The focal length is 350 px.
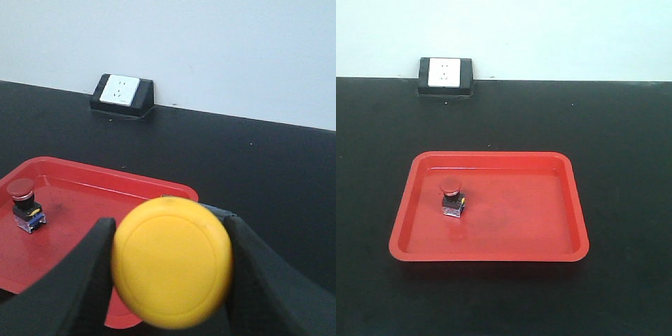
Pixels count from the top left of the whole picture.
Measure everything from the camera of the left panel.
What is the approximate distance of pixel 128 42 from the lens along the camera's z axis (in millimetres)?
866

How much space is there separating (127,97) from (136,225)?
798mm

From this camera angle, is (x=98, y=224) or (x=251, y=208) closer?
(x=98, y=224)

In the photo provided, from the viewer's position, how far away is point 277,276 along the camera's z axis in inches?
3.22

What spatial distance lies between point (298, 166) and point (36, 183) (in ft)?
1.637

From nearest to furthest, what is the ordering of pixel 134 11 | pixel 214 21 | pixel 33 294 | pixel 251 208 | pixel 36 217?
pixel 33 294 → pixel 36 217 → pixel 251 208 → pixel 214 21 → pixel 134 11

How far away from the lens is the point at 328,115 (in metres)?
0.796

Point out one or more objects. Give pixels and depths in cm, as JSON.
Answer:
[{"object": "red tray", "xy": [100, 203], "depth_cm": 58.4}]

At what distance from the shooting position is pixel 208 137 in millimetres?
780

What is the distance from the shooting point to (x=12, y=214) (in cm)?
56.1

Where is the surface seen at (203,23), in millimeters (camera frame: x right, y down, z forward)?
(80, -329, 779)

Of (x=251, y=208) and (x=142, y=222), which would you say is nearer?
(x=142, y=222)

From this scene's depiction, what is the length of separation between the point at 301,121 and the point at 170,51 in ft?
1.174

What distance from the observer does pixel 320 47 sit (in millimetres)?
725

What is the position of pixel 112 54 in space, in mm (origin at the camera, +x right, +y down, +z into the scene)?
(-146, -298, 900)

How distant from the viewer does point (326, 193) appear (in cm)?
61.3

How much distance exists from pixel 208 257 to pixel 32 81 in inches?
42.10

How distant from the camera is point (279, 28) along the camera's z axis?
730mm
